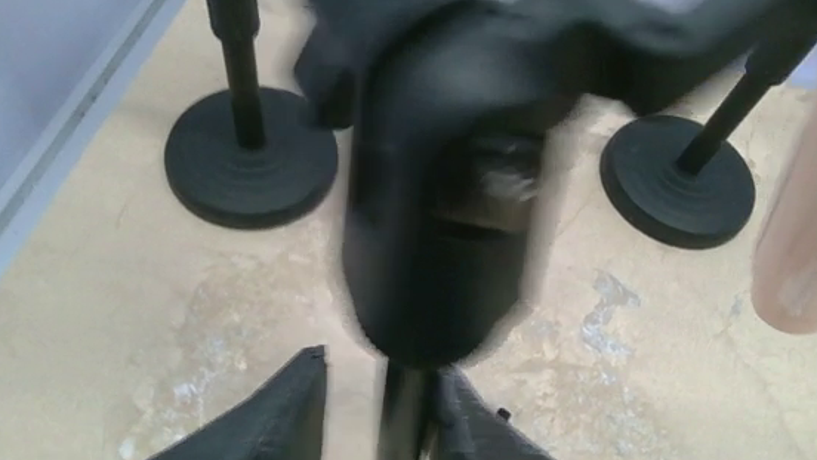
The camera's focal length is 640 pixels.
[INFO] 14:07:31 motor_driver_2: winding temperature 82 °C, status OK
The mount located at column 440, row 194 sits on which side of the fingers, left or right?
right
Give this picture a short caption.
Blurred black object before round-based stands
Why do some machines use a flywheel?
A flywheel stores rotational energy, which helps keep a machine's speed steady.
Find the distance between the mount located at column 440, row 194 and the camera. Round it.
~9 centimeters
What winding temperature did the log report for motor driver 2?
The log reported a winding temperature of 82 °C.
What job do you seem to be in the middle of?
I seem to be handling or approaching a black object just in front of my gripper, though the blur makes the exact task unclear.
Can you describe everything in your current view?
A blurry black object fills the middle of the view, close to the camera, with dark pointed parts below it at the bottom edge. Behind it are two black poles on round black bases, standing on a worn beige surface with pale, scuffed patches. A pale bluish area with a grey strip runs along the left, and a pinkish rounded shape shows at the right edge.
